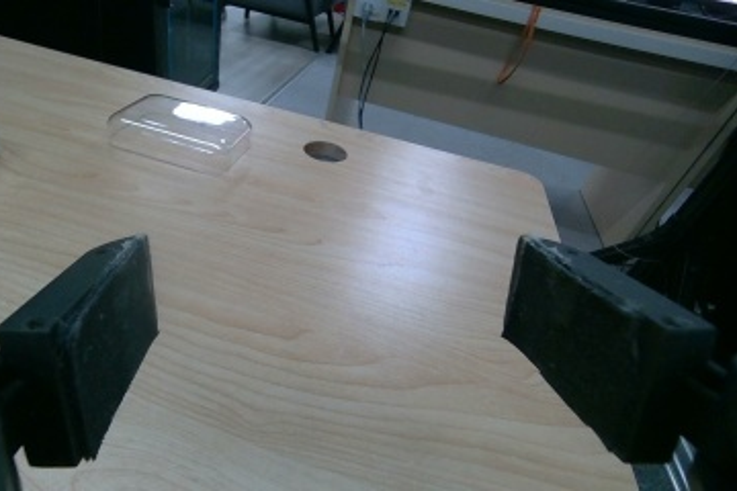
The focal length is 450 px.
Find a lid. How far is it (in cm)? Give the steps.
Location: (191, 136)
Edge pixels: (116, 115), (244, 150)
Size in the image = sqrt((244 - 116)^2 + (150 - 115)^2) = 133 px
Real size ≈ 12.8 cm
Distance = focal length * real size / size in the image = 450 * 12.8 / 133 = 43.3 cm
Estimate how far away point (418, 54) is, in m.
1.371
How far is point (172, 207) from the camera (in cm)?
37.2
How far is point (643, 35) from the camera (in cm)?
116.3
